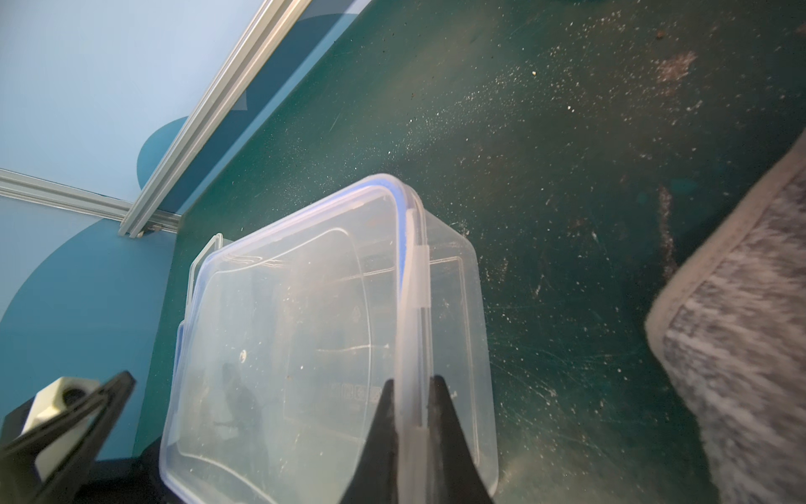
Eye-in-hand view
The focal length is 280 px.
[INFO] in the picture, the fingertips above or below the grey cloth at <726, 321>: below
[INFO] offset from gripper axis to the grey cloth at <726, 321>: right 10.7 cm, up 2.2 cm
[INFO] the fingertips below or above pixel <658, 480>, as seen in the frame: above
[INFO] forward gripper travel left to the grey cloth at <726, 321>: 1.1 cm
